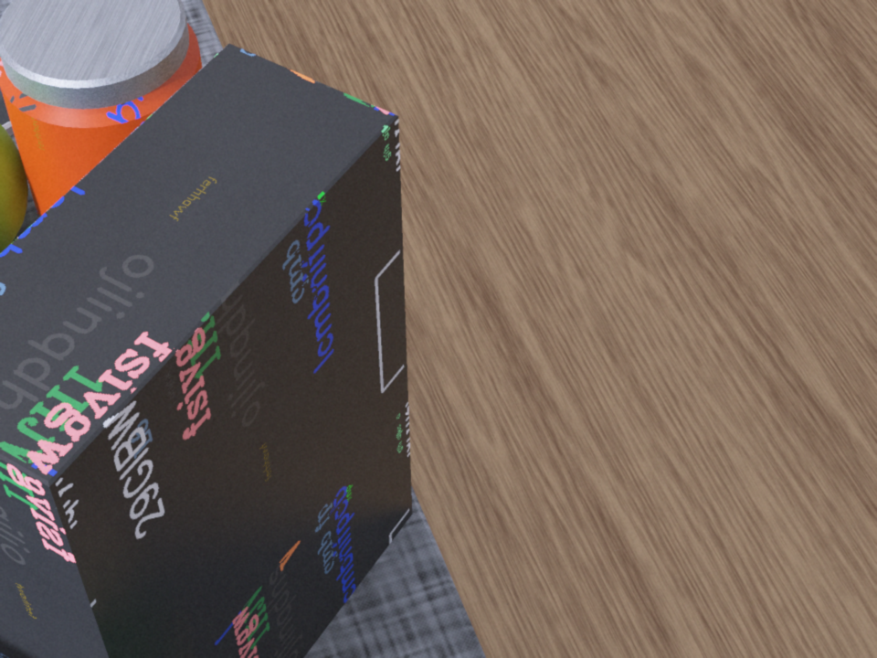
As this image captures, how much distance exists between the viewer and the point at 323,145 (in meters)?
0.449

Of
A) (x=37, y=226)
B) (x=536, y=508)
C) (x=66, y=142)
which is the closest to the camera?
(x=37, y=226)

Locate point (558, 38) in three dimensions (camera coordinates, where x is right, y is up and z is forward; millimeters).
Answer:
(148, 357, 1943)

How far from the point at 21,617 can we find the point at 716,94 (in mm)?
1529

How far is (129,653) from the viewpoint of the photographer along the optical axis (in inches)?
17.79

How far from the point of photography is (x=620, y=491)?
59.71 inches

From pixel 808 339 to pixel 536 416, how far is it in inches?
11.90

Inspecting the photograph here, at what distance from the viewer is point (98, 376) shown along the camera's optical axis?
0.396 meters

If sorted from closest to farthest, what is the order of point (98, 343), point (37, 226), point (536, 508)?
point (98, 343)
point (37, 226)
point (536, 508)

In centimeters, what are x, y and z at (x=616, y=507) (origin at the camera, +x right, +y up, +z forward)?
(17.0, -17.0, 150.5)

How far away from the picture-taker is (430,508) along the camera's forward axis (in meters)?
1.505

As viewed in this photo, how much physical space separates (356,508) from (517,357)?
1065 millimetres

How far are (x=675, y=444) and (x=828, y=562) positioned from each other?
7.33 inches

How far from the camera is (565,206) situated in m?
1.760

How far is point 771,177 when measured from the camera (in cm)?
178.7

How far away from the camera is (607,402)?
1.585 m

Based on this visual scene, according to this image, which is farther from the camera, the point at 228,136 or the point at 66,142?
the point at 66,142

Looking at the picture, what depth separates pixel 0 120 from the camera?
0.756m

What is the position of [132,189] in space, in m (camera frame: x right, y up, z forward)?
(-0.085, 0.039, 0.439)

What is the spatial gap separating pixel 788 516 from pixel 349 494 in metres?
1.020

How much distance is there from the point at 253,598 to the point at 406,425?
3.64 inches

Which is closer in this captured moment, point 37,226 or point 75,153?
point 37,226
